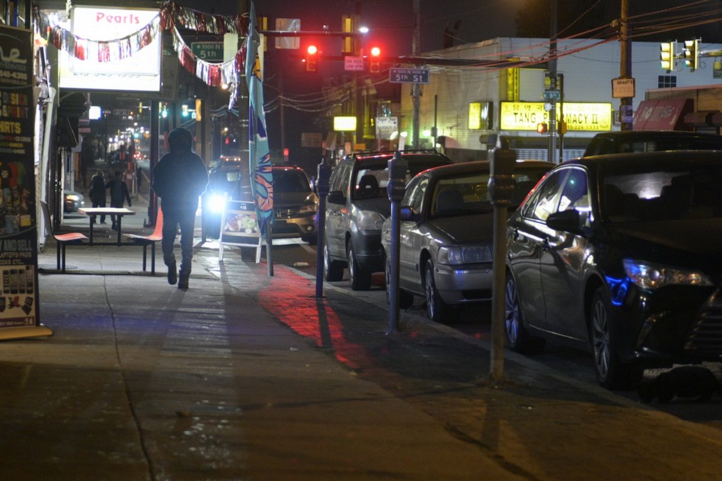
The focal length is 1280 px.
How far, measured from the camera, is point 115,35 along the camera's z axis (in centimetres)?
2107

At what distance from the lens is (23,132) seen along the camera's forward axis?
9.48 metres

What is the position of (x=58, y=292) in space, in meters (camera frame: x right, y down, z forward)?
(-3.24, 0.55, 13.86)

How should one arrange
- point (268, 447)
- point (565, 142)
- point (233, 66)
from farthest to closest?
1. point (565, 142)
2. point (233, 66)
3. point (268, 447)

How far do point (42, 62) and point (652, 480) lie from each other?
1430 cm

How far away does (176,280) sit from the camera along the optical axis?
51.2 ft

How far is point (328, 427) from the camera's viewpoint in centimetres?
706

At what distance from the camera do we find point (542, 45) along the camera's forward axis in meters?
61.3

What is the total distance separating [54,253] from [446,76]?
48.4m

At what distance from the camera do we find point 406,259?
14578 millimetres

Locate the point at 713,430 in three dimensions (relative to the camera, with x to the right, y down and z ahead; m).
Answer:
(2.14, 1.15, 7.77)

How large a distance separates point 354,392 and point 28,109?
10.9ft

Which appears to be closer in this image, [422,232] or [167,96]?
[422,232]

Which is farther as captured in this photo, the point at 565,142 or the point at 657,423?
the point at 565,142

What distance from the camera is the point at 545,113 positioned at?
1942 inches

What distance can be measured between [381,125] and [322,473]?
178 feet

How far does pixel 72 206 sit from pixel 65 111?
4634 millimetres

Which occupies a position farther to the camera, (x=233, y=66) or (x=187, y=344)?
(x=233, y=66)

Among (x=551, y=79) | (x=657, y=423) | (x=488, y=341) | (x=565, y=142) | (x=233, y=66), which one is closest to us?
(x=657, y=423)

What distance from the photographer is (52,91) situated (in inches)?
826

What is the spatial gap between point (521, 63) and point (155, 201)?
92.4 ft

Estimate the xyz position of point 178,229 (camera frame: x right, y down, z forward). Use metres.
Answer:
(-2.21, -0.14, 15.63)

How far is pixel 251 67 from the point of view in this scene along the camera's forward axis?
19.7 meters
